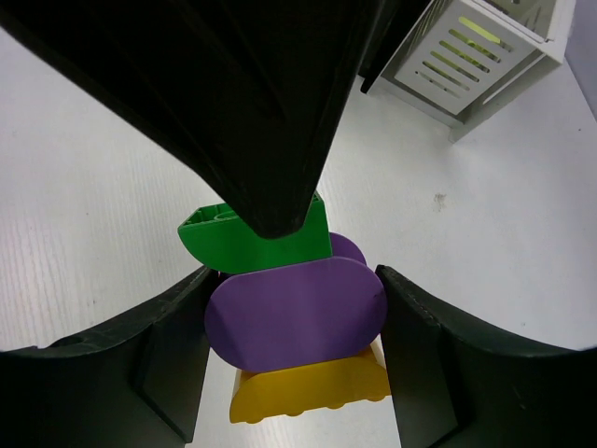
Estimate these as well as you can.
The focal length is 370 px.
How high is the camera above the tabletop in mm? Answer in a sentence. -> The camera is at 301 mm.
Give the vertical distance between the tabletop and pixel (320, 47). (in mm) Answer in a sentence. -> It's 253 mm up.
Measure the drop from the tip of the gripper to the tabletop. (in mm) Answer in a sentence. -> I'd estimate 155 mm.
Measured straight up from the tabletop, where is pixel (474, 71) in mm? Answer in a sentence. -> Its height is 79 mm.
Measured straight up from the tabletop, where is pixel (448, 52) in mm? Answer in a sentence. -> It's 82 mm up.
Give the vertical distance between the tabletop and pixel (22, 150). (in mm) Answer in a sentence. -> Its height is 0 mm.
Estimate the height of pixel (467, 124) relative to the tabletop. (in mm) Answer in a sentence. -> It's 27 mm up.
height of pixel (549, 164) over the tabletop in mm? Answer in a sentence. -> Its height is 0 mm.
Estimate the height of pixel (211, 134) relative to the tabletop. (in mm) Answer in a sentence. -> Its height is 232 mm.
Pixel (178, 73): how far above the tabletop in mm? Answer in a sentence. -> Its height is 245 mm.
